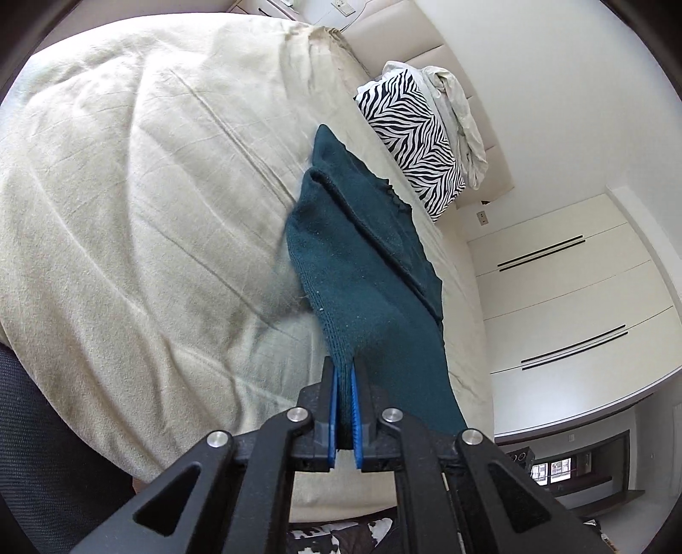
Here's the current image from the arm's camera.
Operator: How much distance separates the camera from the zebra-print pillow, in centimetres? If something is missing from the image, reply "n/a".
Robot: 73.6
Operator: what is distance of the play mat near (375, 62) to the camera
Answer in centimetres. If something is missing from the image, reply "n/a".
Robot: n/a
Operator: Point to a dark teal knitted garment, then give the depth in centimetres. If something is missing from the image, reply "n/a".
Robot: (362, 273), 33.7 cm
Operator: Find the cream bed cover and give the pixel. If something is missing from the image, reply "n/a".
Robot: (128, 213)
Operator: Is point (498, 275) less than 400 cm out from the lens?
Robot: yep
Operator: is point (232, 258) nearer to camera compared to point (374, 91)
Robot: yep
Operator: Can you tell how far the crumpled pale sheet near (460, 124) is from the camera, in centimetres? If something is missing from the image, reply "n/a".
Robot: 81.5
